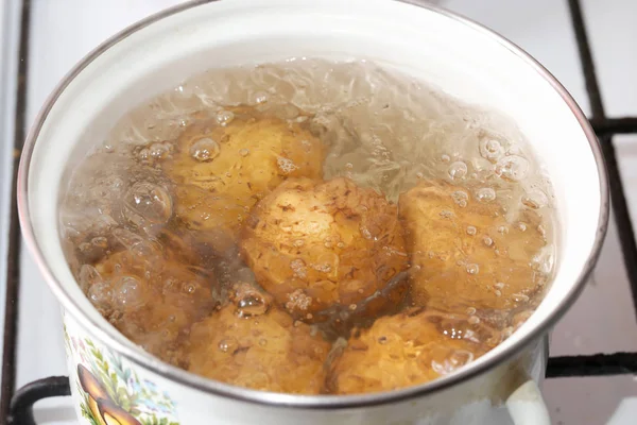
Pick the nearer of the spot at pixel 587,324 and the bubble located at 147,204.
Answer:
the bubble located at 147,204
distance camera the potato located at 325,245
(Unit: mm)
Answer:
384 mm
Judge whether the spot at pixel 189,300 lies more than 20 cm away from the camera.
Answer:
yes
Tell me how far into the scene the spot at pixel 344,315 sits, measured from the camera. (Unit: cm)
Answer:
38.1 cm
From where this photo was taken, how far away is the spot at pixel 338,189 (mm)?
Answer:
400 mm
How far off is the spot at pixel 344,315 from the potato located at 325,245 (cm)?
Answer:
2.5 cm
